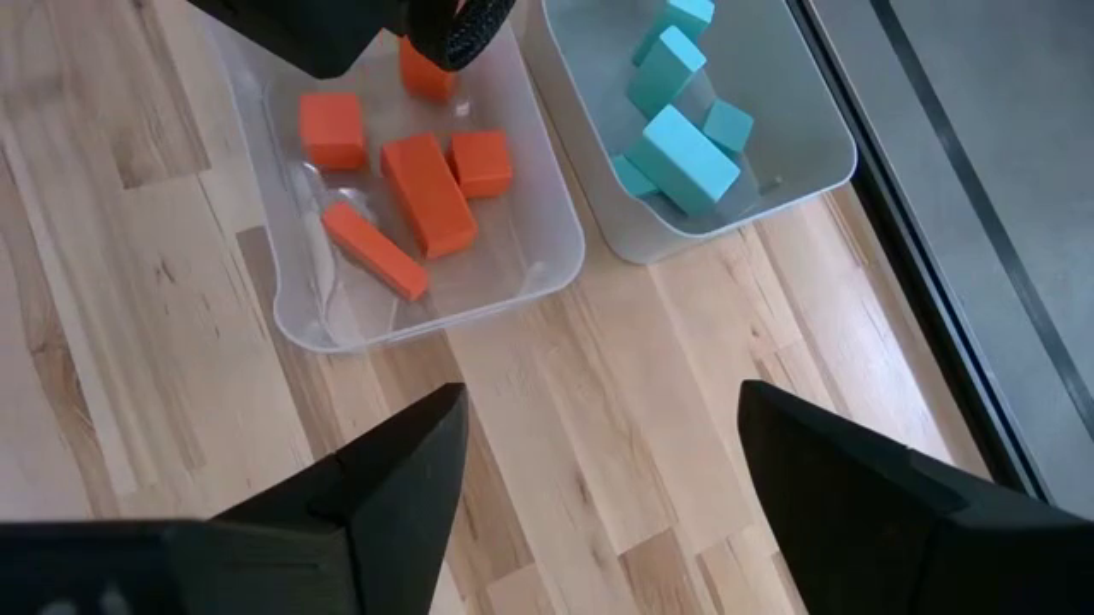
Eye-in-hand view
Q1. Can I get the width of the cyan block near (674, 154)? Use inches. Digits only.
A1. 1.5

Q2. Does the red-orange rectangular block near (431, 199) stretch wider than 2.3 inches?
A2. no

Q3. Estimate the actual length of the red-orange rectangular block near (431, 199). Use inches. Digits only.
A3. 2.6

